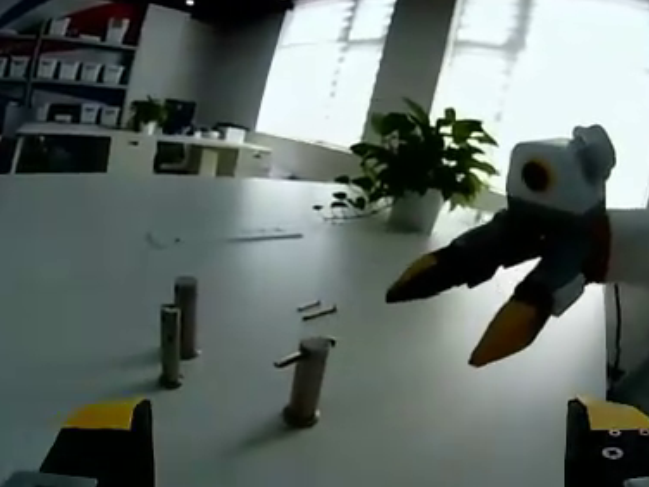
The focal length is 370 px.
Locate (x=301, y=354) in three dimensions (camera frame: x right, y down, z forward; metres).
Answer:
(-0.015, 0.068, 0.218)

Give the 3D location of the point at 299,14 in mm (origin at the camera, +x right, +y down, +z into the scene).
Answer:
(-353, -2773, 3821)

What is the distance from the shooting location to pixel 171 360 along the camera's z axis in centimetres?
23.1

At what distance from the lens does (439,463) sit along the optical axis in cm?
21.0

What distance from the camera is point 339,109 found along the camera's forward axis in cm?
344.3

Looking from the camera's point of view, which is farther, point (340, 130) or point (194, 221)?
point (340, 130)

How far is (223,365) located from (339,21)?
13.021ft

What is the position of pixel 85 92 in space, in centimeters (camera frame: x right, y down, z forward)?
(-329.6, -203.3, 389.4)

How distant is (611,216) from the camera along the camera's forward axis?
0.759 feet

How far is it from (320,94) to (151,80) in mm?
2821

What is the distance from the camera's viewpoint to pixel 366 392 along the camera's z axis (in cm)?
28.2

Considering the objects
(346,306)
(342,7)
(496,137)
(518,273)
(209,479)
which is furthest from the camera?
(342,7)

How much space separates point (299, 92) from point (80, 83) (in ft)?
10.003

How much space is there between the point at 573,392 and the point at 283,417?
0.310 m

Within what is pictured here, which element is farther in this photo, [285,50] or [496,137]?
[285,50]

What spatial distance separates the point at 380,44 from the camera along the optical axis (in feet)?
9.988

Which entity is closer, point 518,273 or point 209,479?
point 209,479

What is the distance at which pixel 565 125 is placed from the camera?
6.499 feet

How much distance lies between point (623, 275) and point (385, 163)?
0.759m

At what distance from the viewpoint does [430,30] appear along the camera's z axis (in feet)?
8.476

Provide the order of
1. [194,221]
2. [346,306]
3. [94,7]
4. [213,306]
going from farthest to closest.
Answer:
[94,7], [194,221], [346,306], [213,306]

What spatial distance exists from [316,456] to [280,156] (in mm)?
3983

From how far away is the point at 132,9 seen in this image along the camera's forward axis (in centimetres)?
409.1
